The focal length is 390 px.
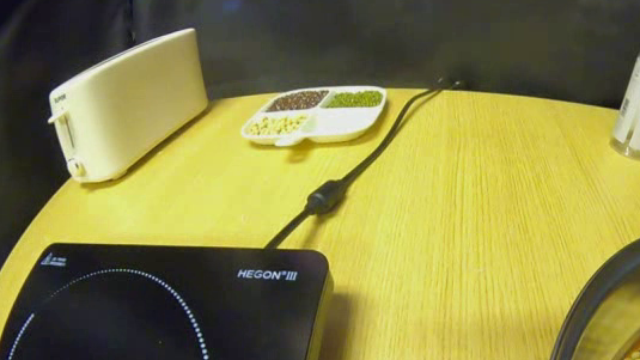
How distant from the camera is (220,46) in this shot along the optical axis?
0.64m

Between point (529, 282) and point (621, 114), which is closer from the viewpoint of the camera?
point (529, 282)

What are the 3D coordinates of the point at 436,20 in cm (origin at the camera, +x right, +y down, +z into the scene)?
(13.2, -26.1, 48.8)

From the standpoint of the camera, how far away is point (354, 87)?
1.678ft

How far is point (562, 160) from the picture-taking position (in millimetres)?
320

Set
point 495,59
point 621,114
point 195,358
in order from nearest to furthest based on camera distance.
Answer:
1. point 195,358
2. point 621,114
3. point 495,59

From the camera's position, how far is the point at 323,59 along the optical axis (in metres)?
0.59

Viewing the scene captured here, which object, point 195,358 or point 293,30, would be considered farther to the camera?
point 293,30

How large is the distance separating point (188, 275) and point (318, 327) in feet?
0.27

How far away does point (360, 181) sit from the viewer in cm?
33.4

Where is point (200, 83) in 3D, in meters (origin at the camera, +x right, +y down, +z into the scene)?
(-0.195, -0.169, 0.549)

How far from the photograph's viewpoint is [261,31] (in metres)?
0.60

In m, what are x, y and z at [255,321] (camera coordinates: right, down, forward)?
(-0.033, 0.067, 0.161)

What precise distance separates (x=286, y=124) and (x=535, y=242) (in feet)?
0.99

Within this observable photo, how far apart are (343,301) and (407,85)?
43.5 centimetres

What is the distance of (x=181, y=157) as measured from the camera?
0.46 metres

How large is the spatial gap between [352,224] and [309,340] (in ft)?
0.47

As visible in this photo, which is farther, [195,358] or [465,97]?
[465,97]

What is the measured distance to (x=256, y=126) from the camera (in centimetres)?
44.4

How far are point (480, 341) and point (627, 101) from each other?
13.26 inches

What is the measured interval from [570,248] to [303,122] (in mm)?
309

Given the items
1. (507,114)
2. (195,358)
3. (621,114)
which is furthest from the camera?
(507,114)

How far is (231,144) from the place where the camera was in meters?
0.46
